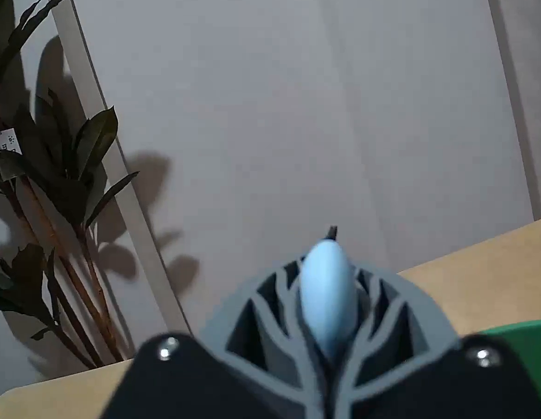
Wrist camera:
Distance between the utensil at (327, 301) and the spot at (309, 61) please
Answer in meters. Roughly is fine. ~1.48 meters
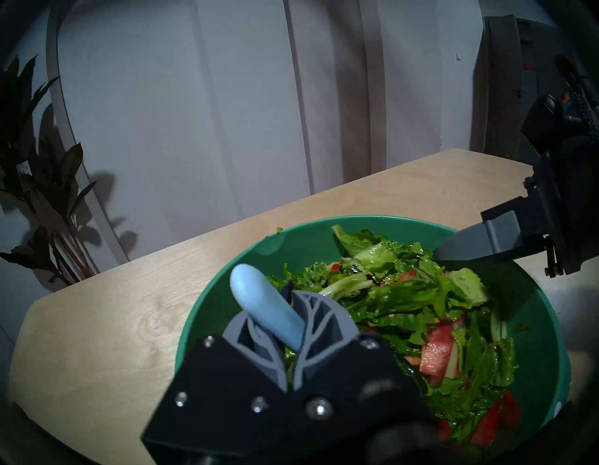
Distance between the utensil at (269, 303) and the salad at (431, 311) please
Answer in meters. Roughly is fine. ~0.11 meters
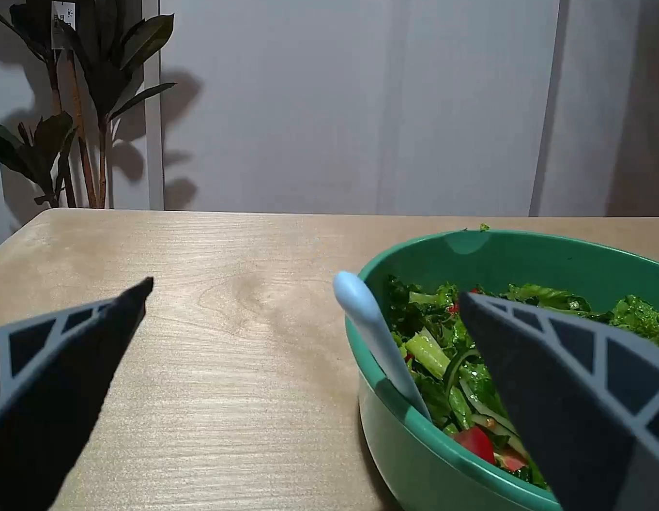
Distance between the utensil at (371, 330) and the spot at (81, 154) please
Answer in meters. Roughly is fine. ~1.39 meters
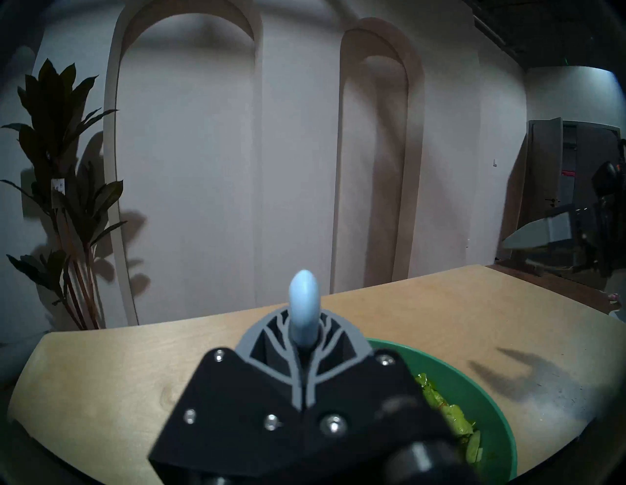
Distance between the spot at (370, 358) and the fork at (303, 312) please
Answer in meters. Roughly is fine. ~0.03 meters
